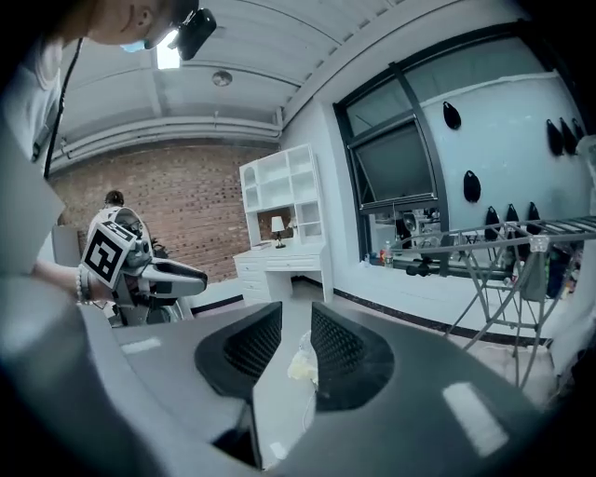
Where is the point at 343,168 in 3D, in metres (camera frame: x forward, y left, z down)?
(1.499, -0.559, -0.727)

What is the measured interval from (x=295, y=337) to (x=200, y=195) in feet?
6.56

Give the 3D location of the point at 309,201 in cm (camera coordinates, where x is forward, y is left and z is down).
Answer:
(149.2, -16.0, -31.8)

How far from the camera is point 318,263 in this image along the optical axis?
115.3 cm

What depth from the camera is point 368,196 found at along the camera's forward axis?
1635 millimetres

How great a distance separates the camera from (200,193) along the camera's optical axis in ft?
5.42

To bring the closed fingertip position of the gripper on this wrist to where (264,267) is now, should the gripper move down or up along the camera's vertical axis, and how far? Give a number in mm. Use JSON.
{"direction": "down", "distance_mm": 308}

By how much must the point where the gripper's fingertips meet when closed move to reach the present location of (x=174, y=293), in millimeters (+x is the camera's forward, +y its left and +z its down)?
(56, 172, 41)

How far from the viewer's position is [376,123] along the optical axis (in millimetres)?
1271

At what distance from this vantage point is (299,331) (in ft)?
3.80

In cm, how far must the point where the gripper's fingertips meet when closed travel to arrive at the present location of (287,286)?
181.1

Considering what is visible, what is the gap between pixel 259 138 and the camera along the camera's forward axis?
202.6cm

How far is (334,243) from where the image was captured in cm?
162.1

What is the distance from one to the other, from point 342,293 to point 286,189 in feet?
4.82

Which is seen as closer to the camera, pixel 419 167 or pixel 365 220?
pixel 419 167

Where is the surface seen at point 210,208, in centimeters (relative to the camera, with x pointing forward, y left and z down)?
(173.3, 113.4, -31.0)

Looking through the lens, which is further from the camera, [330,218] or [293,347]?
[330,218]

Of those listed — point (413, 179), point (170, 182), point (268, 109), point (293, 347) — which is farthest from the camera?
point (268, 109)

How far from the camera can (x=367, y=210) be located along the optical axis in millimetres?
1483

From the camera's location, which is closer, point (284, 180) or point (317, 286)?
point (284, 180)

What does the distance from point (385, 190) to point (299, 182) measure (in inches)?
41.12

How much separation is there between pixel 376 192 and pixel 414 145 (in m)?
0.71

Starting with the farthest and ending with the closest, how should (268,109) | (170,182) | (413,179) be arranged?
(268,109)
(170,182)
(413,179)

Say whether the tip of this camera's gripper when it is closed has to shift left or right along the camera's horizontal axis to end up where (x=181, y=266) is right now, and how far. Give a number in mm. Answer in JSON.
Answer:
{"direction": "left", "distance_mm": 203}

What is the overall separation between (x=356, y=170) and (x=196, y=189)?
6.714 feet

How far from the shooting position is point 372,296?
1.26 m

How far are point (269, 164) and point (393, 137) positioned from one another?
57.25 inches
